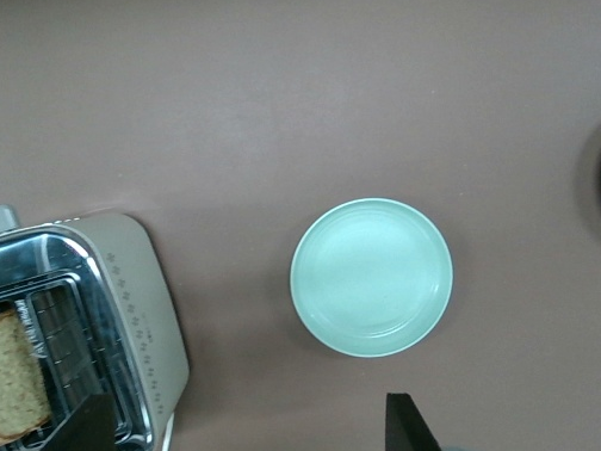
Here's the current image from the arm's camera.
If one sentence says the toaster is not left of centre and another says the toaster is not right of centre, which sentence is correct, the second or the first?
Answer: the second
After a vertical flip of this frame, where would the toaster appear: right or left?
Answer: left
